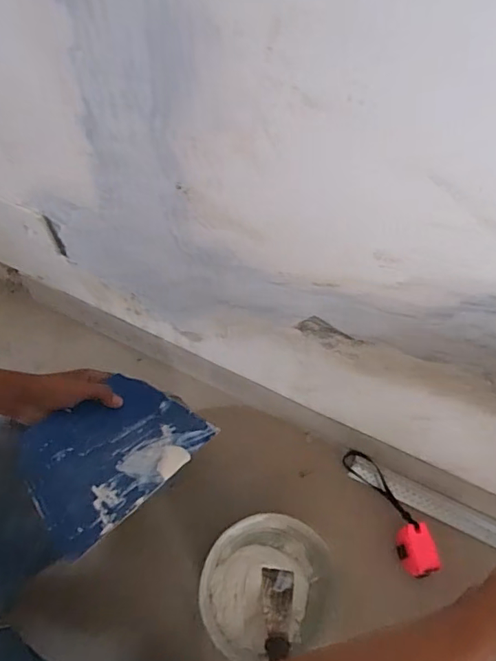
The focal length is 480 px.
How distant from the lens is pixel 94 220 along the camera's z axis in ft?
1.942

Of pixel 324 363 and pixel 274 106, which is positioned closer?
pixel 274 106

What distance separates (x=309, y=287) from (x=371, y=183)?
0.165 metres

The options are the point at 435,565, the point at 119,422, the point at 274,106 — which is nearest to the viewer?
the point at 274,106

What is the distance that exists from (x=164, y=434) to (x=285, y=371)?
20.4 cm

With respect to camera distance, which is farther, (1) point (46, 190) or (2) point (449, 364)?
(1) point (46, 190)

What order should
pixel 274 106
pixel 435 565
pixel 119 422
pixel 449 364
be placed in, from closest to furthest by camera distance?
pixel 274 106 < pixel 449 364 < pixel 119 422 < pixel 435 565

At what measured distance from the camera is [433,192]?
346 mm

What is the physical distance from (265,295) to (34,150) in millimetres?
316

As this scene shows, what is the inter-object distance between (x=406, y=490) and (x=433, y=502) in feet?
0.140

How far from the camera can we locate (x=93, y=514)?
50.6 centimetres

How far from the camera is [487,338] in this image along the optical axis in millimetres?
450

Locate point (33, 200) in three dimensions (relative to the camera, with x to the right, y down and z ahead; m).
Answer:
(-0.281, -0.171, 0.620)

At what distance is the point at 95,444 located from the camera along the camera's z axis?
1.828 feet

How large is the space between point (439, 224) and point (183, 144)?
0.745 ft

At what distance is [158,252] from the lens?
58.9 cm

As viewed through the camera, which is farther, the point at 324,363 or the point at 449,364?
the point at 324,363

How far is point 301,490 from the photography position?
0.801 metres

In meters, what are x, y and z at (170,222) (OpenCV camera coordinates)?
(-0.085, -0.119, 0.526)

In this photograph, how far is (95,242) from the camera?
0.637 m

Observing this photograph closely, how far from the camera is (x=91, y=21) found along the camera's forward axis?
36.0 cm

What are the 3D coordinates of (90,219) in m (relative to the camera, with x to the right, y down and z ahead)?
(-0.197, -0.139, 0.595)

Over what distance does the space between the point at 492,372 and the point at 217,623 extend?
0.508 meters
